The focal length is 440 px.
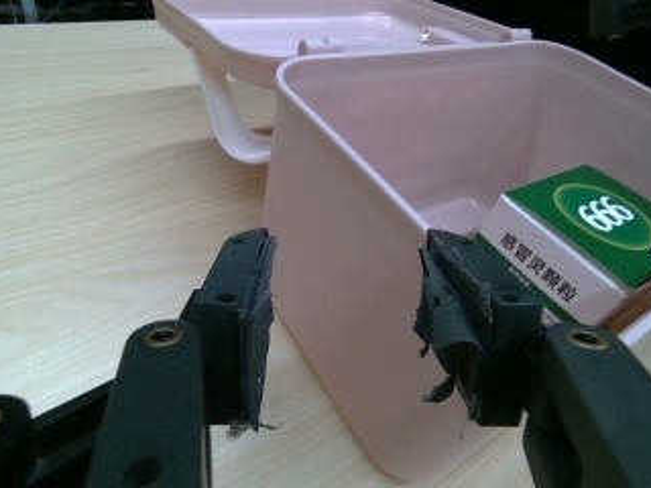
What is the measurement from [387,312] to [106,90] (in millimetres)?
339

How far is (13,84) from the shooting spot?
1.150 feet

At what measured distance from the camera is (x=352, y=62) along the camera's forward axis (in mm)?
206

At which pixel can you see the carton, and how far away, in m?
(595,228), 0.228 m

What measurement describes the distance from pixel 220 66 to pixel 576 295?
21.3cm

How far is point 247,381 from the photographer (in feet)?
0.250

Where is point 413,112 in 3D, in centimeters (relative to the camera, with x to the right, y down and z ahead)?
(5.0, -7.5, 25.4)

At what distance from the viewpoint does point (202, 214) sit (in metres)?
0.292

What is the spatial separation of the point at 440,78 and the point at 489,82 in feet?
0.145

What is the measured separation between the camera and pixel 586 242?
0.715 feet

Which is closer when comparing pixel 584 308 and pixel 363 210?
pixel 363 210

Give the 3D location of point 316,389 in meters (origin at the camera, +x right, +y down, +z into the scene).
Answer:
(-0.005, 0.073, 0.223)

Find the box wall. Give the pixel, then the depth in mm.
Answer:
[338,253], 173 mm

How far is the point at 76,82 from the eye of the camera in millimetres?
371

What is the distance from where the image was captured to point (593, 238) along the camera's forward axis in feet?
0.727

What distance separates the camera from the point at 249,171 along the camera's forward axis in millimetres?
333

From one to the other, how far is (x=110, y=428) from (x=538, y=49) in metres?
0.312

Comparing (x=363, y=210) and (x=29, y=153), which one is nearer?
(x=363, y=210)

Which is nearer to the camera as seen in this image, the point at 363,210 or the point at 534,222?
the point at 363,210
